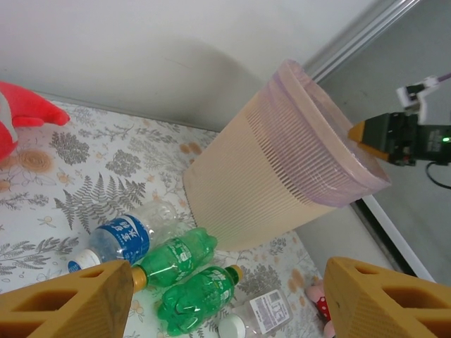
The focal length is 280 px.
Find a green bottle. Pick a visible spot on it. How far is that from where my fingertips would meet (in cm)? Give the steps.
Where the fingertips would meet: at (228, 272), depth ≈ 9.3 cm
Green bottle: at (174, 260), depth ≈ 37.4 cm
Ahead = object depth - fingertip depth = 37.4 - 9.3 = 28.1 cm
Right of the fingertips ≈ -6.7 cm
Down from the fingertips ≈ 8.8 cm
Straight-line distance = √(ahead² + right² + down²) = √(28.1² + (-6.7)² + 8.8²) = 30.2 cm
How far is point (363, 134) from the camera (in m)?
0.441
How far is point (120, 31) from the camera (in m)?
0.478
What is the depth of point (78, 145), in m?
0.447
